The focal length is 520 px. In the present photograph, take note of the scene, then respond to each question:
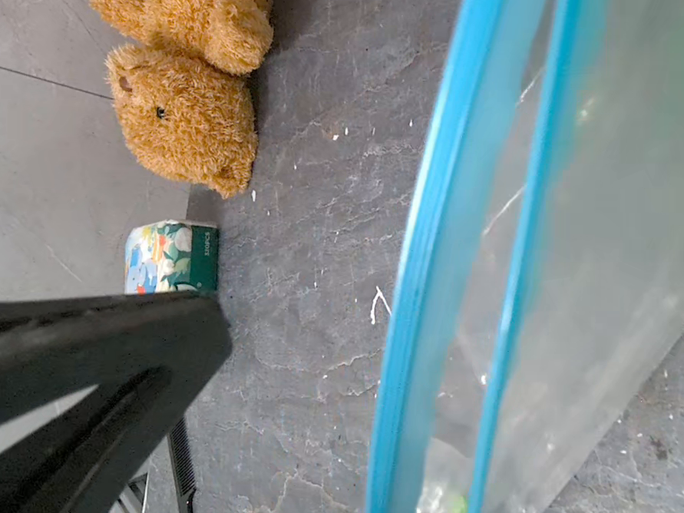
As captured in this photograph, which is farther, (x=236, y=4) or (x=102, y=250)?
(x=102, y=250)

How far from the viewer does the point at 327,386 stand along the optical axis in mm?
411

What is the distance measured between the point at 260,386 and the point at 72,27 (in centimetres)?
41.8

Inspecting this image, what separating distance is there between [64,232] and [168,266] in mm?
186

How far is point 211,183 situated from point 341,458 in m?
0.272

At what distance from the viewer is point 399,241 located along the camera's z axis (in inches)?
14.11

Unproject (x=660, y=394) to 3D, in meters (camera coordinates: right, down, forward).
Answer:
(0.144, 0.059, 0.207)

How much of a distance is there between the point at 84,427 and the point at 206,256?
45.3cm

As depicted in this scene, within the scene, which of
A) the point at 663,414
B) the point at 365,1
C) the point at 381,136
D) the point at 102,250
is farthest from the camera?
the point at 102,250

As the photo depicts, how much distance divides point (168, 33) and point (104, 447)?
1.494ft

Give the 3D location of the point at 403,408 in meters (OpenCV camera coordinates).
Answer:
(0.010, 0.022, 0.081)

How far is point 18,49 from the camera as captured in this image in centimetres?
61.3

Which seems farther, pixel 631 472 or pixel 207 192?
pixel 207 192

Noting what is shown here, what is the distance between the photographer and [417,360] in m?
0.077

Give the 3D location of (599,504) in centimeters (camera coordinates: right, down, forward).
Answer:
(12.4, 11.3, 22.7)

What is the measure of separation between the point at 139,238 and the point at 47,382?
48.8 centimetres

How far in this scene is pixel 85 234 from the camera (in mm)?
674

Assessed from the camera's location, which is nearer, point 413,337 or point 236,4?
point 413,337

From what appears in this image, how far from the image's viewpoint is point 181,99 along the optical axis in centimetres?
48.8

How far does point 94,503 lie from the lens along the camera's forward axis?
0.119m

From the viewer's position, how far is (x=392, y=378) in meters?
0.079

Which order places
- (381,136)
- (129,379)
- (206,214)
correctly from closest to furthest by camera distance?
(129,379), (381,136), (206,214)

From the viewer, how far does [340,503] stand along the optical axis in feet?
1.268
